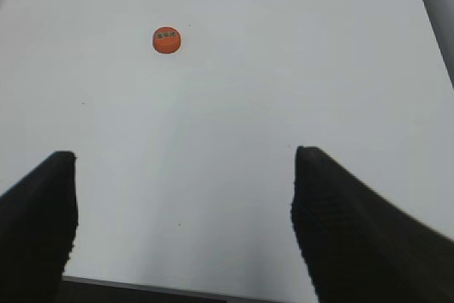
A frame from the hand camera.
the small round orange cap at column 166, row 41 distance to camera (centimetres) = 43.2
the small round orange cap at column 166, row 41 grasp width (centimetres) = 2.9
